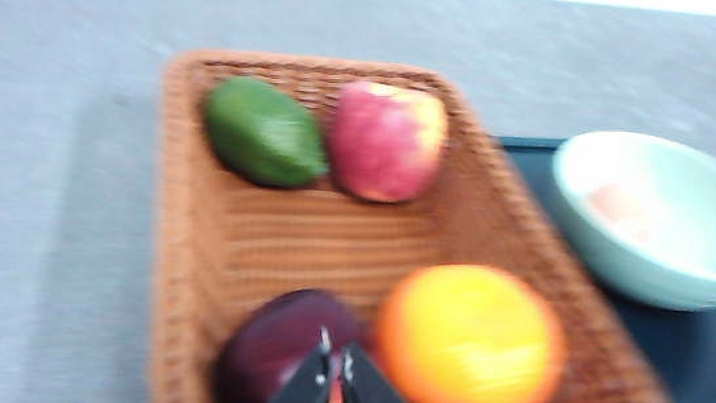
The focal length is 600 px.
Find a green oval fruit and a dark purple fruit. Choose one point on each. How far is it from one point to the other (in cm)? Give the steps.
Green oval fruit: pixel (266, 134), depth ~ 35.0 cm
Dark purple fruit: pixel (279, 345), depth ~ 22.4 cm
Offset across the image ~ 9.9 cm
Depth offset = 35.0 - 22.4 = 12.6 cm
Straight-line distance = sqrt(offset across the image**2 + depth offset**2) = sqrt(9.9**2 + 12.6**2) = 16.0 cm
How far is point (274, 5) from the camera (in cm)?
61.9
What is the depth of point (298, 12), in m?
0.617
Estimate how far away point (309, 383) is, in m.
0.105
